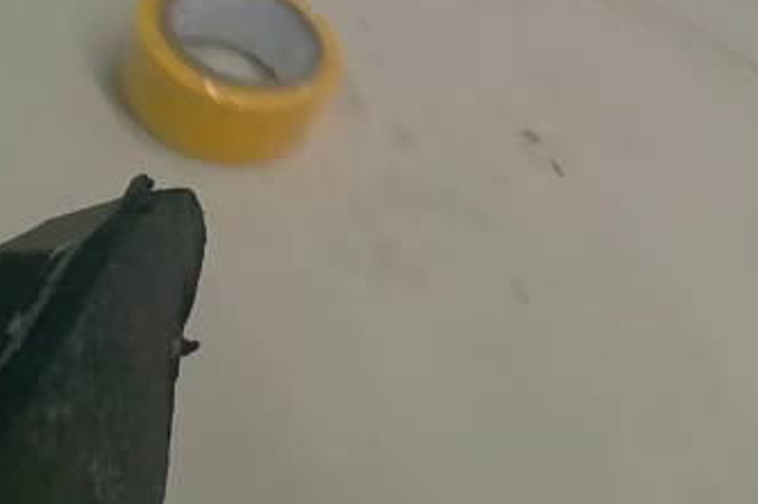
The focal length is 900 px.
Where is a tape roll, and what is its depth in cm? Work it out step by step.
Position in the image: (232, 66)
Opposite edges: (134, 33), (328, 98)
Span in the image = √((328 - 134)² + (98 - 33)²) = 205 px
Actual span ≈ 4.3 cm
Distance = focal length × actual span / span in the image = 900 × 4.3 / 205 = 18.9 cm
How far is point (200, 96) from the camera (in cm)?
18.7
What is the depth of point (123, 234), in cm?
7.9
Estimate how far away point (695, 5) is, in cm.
36.5
